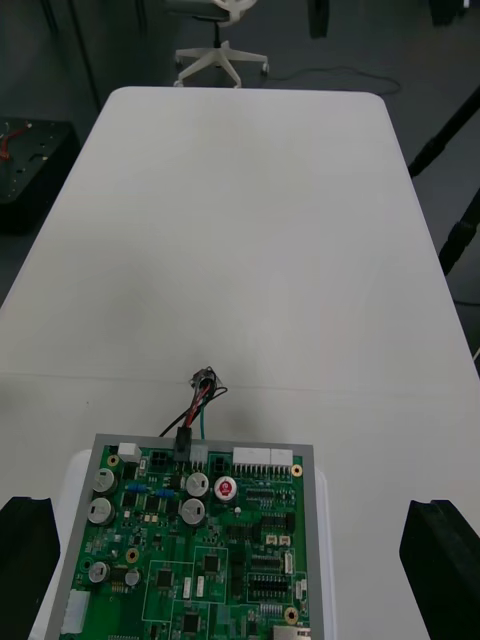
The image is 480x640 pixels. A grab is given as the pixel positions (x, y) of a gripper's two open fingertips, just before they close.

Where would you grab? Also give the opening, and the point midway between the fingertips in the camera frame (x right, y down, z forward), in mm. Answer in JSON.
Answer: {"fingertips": [[78, 518], [129, 509]], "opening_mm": 40, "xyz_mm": [-103, 153, 309]}

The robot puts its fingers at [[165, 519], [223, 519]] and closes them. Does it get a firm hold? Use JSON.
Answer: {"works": true}

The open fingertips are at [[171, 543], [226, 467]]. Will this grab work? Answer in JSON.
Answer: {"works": false, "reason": "blocked"}

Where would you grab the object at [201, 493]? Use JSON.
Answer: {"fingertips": [[185, 547], [206, 457]]}

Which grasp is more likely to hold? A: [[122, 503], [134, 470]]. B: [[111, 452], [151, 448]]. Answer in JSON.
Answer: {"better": "B", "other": "misses"}

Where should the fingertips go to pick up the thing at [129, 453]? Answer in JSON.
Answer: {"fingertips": [[120, 436], [142, 473]]}

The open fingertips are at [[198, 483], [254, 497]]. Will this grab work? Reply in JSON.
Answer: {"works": false, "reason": "blocked"}

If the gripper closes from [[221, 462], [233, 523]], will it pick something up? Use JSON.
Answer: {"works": true}

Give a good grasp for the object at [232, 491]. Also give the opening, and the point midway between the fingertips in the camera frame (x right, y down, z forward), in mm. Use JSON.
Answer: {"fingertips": [[220, 453], [233, 533]], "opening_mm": 62, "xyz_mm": [-6, 138, 317]}

